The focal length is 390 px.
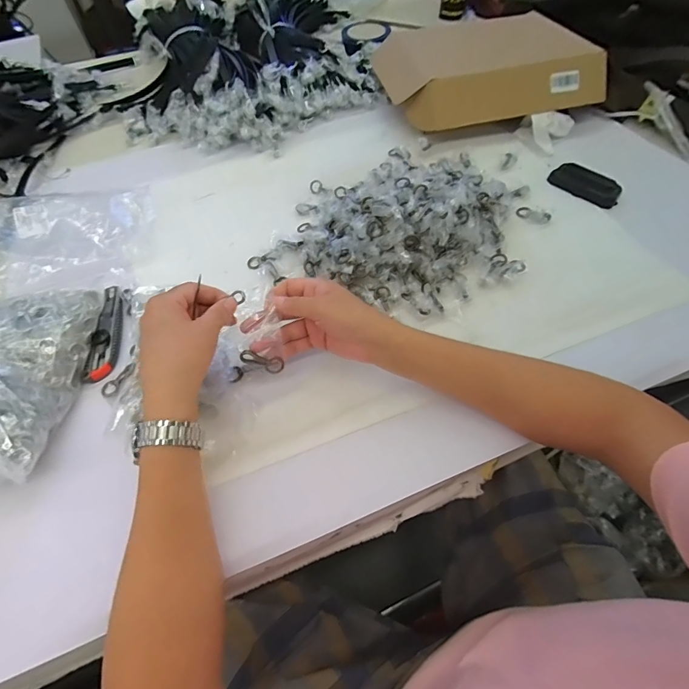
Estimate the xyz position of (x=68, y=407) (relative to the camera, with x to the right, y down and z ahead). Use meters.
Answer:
(-0.323, 0.074, 0.451)

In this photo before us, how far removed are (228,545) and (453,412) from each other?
26.3 cm

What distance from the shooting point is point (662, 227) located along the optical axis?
2.604ft

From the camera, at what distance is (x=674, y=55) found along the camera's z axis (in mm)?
697

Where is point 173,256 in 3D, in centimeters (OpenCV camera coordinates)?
(-26.7, -13.7, 60.2)

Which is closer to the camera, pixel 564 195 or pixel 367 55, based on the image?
pixel 564 195

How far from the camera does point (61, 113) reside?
797 millimetres

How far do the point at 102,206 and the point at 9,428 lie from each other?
362 mm

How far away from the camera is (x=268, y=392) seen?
0.450 meters

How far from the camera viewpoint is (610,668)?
0.798ft

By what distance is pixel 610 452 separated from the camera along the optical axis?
35.7 centimetres

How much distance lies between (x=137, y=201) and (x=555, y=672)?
2.476ft

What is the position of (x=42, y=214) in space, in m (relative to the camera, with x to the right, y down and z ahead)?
(-0.457, -0.197, 0.583)

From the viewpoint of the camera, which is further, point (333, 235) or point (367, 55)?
point (367, 55)

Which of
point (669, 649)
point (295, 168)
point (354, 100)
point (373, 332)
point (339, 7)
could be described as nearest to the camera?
point (669, 649)

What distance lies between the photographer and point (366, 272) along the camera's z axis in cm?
51.1

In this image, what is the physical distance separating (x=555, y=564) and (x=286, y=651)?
347 mm

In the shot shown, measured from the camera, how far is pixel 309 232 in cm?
53.5

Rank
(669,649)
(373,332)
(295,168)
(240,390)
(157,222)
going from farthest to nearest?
(295,168) → (157,222) → (240,390) → (373,332) → (669,649)

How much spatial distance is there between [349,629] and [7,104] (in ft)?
3.646

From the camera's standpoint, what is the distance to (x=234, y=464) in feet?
1.338

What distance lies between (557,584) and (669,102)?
0.826 meters

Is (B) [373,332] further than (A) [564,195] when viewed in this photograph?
No
